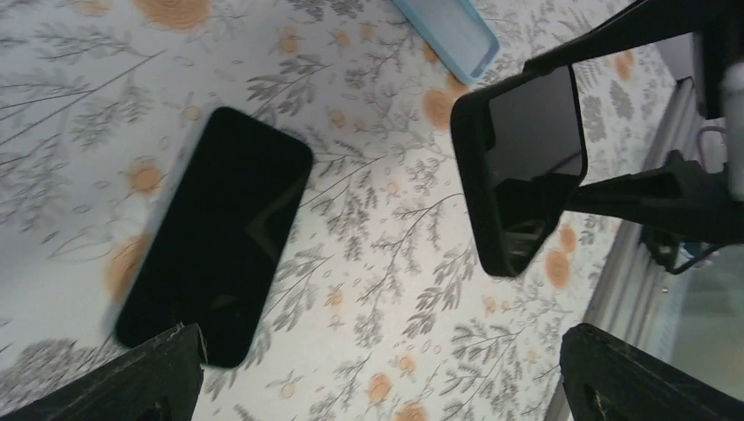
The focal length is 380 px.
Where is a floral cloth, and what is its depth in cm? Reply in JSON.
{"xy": [401, 338], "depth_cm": 27.7}
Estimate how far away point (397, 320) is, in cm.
27.8
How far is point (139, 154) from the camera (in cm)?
21.2
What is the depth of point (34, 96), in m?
0.192
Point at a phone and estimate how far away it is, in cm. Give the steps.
Location: (203, 282)
Endpoints: (163, 220), (275, 270)
Apparent span = sqrt((275 - 163)^2 + (270 - 220)^2) = 123 px
Actual span ≈ 6.7 cm
Depth = focal length * actual span / apparent span = 380 * 6.7 / 123 = 20.7 cm
